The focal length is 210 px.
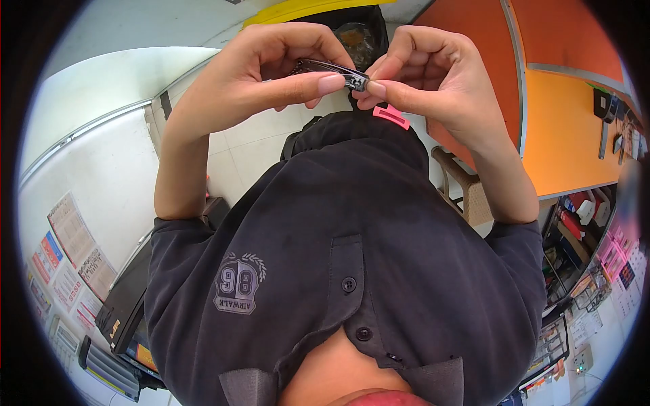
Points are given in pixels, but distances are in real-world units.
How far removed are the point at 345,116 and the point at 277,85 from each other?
272 millimetres

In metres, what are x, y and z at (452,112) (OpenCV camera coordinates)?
(0.068, -0.055, 0.101)

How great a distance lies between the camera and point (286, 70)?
0.123 m

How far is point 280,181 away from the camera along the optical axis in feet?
0.730

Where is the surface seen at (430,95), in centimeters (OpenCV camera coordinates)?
(5.4, -6.3, 10.0)

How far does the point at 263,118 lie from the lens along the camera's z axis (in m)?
1.214

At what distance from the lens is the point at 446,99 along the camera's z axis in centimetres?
10.0

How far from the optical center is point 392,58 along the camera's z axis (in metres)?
0.101

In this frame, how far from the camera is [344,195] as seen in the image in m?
0.200

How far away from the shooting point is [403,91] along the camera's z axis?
10.1 centimetres

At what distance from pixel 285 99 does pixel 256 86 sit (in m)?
0.019

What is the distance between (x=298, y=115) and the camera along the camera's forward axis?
1.218 metres

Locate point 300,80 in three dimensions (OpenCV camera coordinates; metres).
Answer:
(-0.020, -0.066, 0.095)

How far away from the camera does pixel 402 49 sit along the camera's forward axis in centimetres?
9.7
